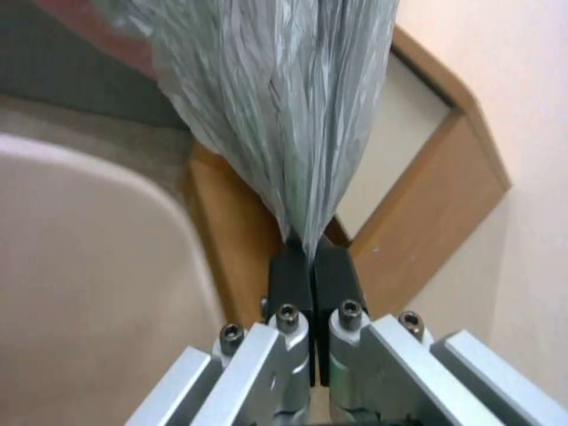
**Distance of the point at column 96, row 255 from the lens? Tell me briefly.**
The point at column 96, row 255 lies at roughly 19.1cm from the camera.

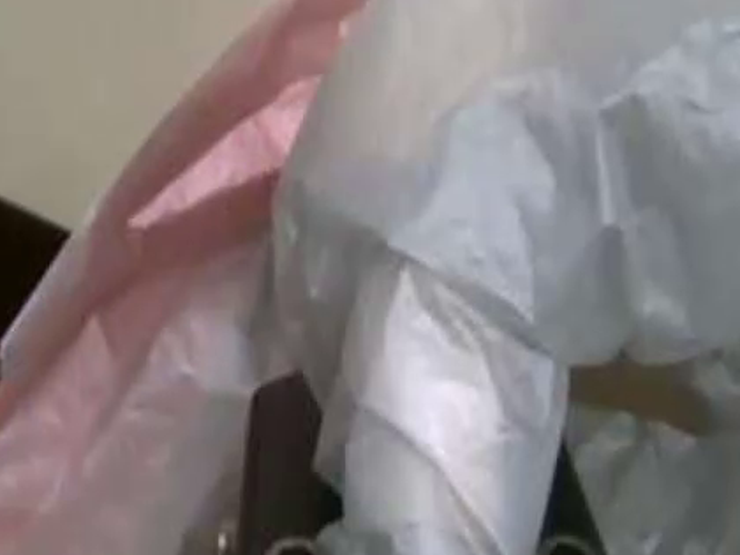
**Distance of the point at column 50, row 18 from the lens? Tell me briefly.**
The point at column 50, row 18 lies at roughly 26.9cm from the camera.

